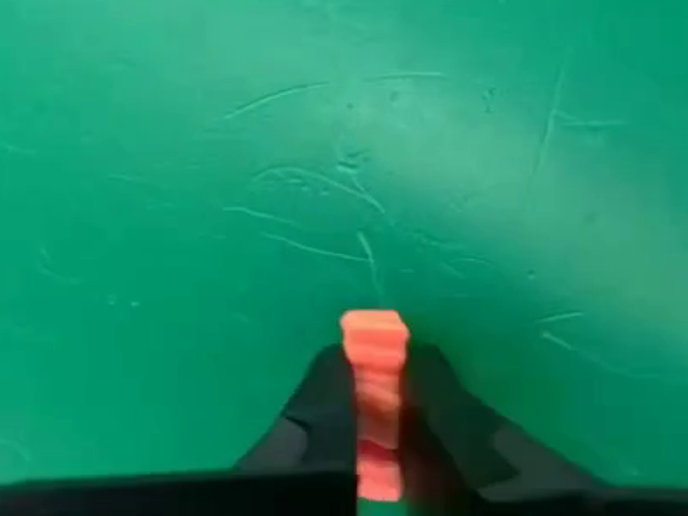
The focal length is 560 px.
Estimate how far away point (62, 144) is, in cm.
10.7
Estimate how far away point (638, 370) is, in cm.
9.6
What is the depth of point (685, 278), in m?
0.096
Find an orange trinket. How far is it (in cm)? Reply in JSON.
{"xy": [375, 378], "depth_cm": 9.6}
